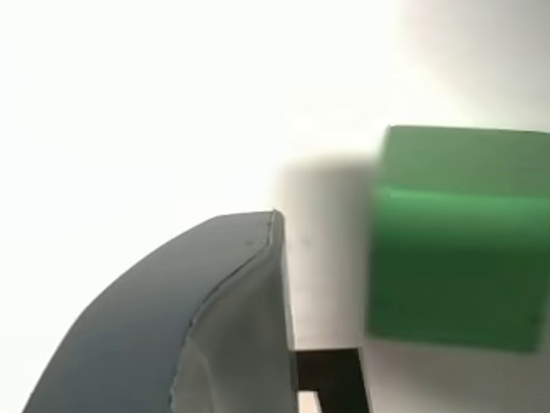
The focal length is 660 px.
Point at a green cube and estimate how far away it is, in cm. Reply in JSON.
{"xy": [472, 203], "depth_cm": 13.7}
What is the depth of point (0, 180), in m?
0.21
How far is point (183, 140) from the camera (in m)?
0.19
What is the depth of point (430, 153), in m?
0.15
